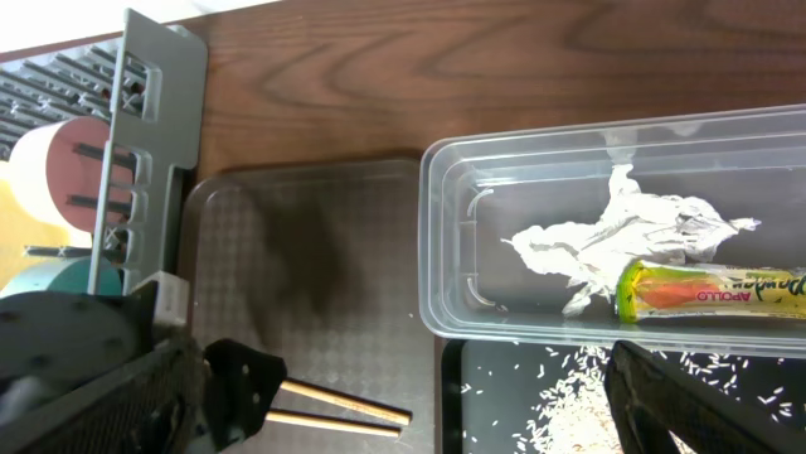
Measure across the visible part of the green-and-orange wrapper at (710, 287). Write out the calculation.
Physical size ≈ 3.5 cm
Opposite edges: (710, 265), (710, 315)
Apparent size = 315 - 265 = 50 px
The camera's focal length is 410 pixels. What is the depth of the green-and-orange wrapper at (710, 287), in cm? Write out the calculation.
Depth = focal length * physical size / apparent size = 410 * 3.5 / 50 = 28.7 cm
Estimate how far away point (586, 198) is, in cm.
33.8
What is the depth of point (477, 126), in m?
0.380
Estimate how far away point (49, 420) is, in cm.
5.9
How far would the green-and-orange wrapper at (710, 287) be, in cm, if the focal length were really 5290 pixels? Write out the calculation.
Depth = focal length * physical size / apparent size = 5290 * 3.5 / 50 = 370.3 cm
